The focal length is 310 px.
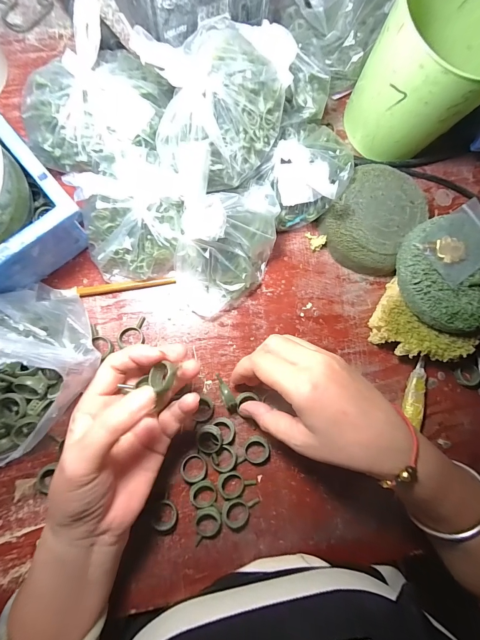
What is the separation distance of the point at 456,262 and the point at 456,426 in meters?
0.175

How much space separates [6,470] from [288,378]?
0.850ft

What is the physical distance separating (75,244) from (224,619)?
0.297 m

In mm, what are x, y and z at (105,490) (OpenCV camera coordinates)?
(-87, 111, 199)

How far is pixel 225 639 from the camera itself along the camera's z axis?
17.4cm

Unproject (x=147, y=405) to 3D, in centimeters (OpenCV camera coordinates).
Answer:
(-6.0, 5.5, 19.8)

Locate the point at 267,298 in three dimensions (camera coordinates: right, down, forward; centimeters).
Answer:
(2.8, -2.2, 31.0)

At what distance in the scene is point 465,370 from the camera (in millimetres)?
327

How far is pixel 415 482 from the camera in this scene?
0.698ft

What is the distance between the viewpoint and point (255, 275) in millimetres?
299

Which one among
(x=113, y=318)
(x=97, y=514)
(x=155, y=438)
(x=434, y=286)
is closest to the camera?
(x=97, y=514)

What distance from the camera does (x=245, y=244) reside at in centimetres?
26.9

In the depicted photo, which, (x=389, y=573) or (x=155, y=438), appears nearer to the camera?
(x=155, y=438)

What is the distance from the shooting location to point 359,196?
0.965 feet

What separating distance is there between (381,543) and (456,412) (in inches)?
5.97

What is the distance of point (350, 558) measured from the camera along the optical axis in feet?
0.959

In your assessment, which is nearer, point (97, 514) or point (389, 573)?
point (97, 514)

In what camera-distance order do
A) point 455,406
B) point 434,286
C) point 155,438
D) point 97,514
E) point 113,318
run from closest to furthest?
point 97,514
point 155,438
point 434,286
point 113,318
point 455,406

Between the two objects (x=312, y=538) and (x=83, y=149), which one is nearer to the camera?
(x=83, y=149)

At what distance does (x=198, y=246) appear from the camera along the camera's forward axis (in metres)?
0.253

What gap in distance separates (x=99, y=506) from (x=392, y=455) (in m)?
0.198

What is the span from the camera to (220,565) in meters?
0.277

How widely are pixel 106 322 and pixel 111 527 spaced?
0.165 metres
